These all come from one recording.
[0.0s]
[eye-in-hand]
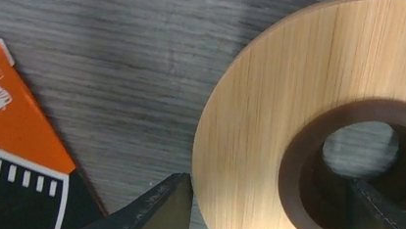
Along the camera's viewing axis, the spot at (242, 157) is 13.8 cm out.
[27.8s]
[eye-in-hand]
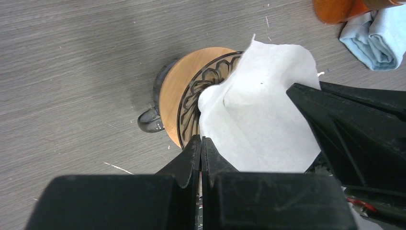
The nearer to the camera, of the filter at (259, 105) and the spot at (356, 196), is the spot at (356, 196).
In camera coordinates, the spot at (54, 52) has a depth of 25.3 cm.
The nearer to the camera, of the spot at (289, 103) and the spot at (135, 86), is the spot at (289, 103).
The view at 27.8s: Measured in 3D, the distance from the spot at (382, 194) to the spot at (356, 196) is 1.7 cm.
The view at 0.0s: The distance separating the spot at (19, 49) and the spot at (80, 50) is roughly 2.4 cm.
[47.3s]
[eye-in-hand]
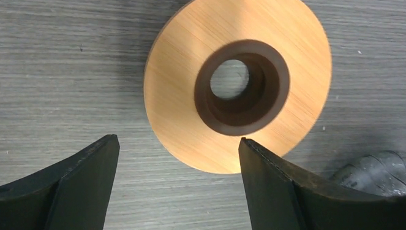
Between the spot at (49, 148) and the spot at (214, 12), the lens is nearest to the spot at (214, 12).
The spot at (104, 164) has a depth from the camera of 12.0 cm.
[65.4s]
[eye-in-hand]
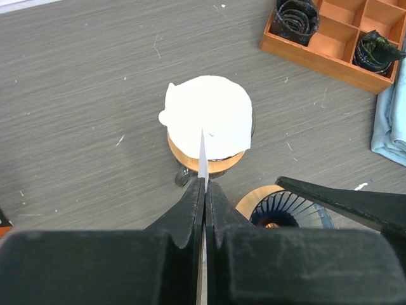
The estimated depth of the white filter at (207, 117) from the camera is 31.8 cm.
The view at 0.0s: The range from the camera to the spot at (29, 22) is 16.3 cm.
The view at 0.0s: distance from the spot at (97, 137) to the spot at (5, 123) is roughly 3.4 cm
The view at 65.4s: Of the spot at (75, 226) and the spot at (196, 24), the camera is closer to the spot at (75, 226).
